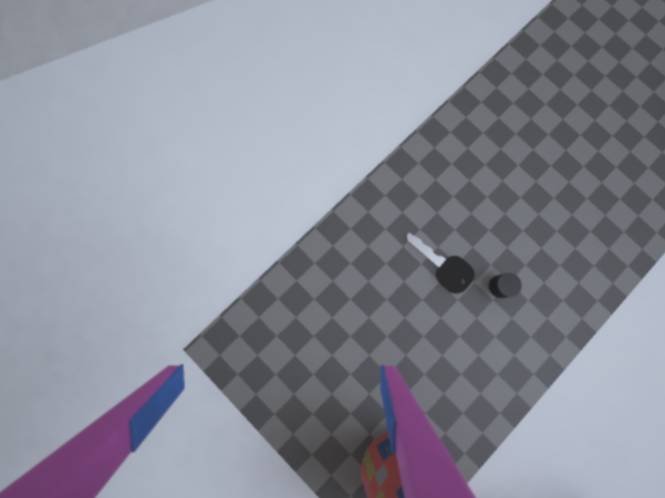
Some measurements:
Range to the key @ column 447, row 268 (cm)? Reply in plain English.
The estimated depth of the key @ column 447, row 268 from the camera is 30.8cm.

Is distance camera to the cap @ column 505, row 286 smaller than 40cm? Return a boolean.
True

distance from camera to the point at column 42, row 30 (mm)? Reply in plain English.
The point at column 42, row 30 sits 1241mm from the camera.

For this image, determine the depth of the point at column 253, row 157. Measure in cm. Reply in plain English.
The camera is separated from the point at column 253, row 157 by 32.3cm.

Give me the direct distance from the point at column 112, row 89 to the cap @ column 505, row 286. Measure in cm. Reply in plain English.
Taking depth into account, the point at column 112, row 89 and the cap @ column 505, row 286 are 33.2cm apart.

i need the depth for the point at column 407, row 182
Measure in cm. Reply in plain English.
The camera sees the point at column 407, row 182 at a depth of 32.2cm.

